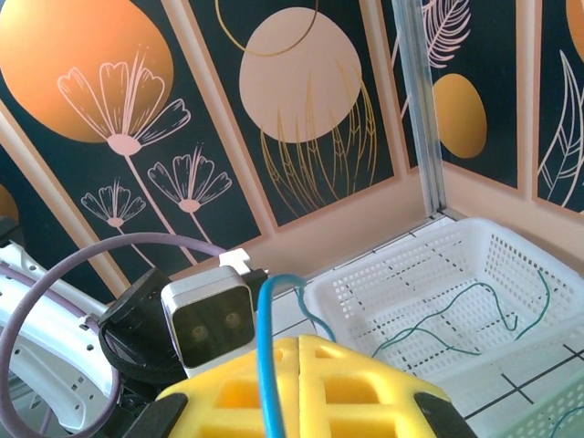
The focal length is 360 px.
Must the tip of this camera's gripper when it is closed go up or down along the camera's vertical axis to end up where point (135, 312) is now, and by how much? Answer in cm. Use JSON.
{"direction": "down", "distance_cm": 2.7}

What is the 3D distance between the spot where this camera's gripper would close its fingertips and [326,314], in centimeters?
53.3

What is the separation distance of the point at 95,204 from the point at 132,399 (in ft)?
1.653

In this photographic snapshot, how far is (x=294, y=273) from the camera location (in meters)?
0.889

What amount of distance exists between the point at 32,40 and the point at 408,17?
66.8 cm

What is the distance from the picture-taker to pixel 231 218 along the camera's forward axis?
790 mm

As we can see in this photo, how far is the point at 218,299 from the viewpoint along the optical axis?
0.602ft

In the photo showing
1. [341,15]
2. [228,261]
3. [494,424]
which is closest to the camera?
[228,261]

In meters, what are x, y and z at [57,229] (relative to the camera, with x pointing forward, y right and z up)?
(0.697, -0.456, -0.013)

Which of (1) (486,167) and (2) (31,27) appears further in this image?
(1) (486,167)

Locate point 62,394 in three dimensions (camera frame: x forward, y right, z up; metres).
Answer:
(0.445, -0.286, -0.214)

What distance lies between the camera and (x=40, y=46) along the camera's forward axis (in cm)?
57.4

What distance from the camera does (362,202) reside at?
87.2 cm

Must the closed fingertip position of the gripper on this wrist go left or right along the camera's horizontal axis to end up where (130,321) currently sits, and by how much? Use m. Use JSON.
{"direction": "left", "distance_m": 0.111}

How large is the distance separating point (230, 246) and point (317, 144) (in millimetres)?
298

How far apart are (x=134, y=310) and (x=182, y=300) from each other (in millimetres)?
87

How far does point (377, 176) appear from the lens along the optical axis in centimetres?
85.7

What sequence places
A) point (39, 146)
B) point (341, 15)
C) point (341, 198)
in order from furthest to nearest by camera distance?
point (341, 198) → point (341, 15) → point (39, 146)

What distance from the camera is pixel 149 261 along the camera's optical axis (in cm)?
77.0

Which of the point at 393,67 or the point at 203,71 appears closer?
the point at 203,71

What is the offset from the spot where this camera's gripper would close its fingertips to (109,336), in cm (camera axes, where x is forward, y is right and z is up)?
(15.7, -12.9, -4.5)

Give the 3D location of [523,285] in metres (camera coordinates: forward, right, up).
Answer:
(0.563, 0.365, -0.098)

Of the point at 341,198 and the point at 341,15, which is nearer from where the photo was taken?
the point at 341,15

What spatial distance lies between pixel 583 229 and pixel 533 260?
116 millimetres

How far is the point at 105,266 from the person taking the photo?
0.748 meters

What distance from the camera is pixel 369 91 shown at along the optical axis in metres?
0.767

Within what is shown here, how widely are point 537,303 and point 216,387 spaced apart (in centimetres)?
60.9
